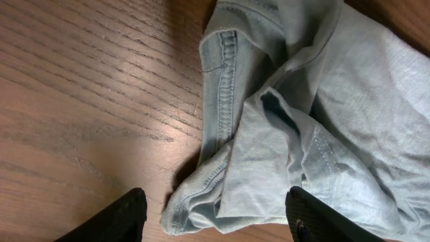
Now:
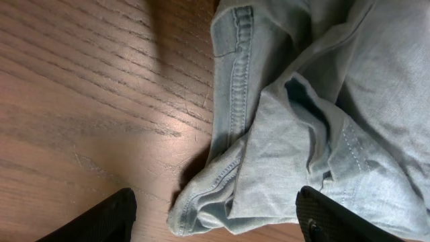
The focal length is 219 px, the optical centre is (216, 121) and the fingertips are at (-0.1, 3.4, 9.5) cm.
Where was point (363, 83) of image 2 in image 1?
[333, 95]
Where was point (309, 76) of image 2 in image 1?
[284, 90]
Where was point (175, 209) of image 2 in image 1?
[167, 209]
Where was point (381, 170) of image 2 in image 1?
[350, 172]
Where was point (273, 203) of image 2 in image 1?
[258, 203]
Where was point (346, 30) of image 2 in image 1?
[312, 52]
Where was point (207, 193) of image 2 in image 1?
[197, 194]
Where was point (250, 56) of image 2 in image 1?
[235, 70]
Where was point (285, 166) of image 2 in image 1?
[267, 169]
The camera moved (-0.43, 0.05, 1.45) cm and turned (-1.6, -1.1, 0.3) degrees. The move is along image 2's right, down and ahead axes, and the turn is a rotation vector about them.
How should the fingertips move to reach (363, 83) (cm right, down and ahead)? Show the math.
In image 1: (333, 95)
Lens distortion: small
Without the rotation = (333, 95) rotated by (1.6, 1.1, -0.3) degrees = (339, 88)
Disparity in x = 339 - 363 = -24 px
Pixels from centre = 339 - 216 = 123 px
Depth = (focal length * move right - pixels from centre * move ahead) / disparity = (219 * (-0.43) - 123 * 1.45) / (-24) = (-94.17 - 178.35) / (-24) = -272.52 / (-24) = 11.4 cm
Right of the camera = (x - centre x) * depth / focal length = (363 - 216) * 11.4 / 219 = 7.7 cm
Down from the camera = (y - centre y) * depth / focal length = (83 - 121) * 11.4 / 219 = -2.0 cm
Offset = (right, down, depth) - fingertips = (7.7, -2.0, 11.4) - (-0.1, 3.4, 9.5) = (7.8, -5.4, 1.9) cm
Between the fingers? no
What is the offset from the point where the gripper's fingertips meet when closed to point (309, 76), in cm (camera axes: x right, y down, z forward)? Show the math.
In image 1: (284, 90)
Lens distortion: small
Without the rotation = (284, 90) rotated by (1.6, 1.1, -0.3) degrees = (289, 83)
Disparity in x = 289 - 309 = -20 px
Pixels from centre = 289 - 216 = 73 px
Depth = (focal length * move right - pixels from centre * move ahead) / disparity = (219 * (-0.43) - 73 * 1.45) / (-20) = (-94.17 - 105.85) / (-20) = -200.02 / (-20) = 10.0 cm
Right of the camera = (x - centre x) * depth / focal length = (309 - 216) * 10.0 / 219 = 4.2 cm
Down from the camera = (y - centre y) * depth / focal length = (76 - 121) * 10.0 / 219 = -2.1 cm
Offset = (right, down, depth) - fingertips = (4.2, -2.1, 10.0) - (-0.1, 3.4, 9.5) = (4.3, -5.5, 0.5) cm
Between the fingers? no
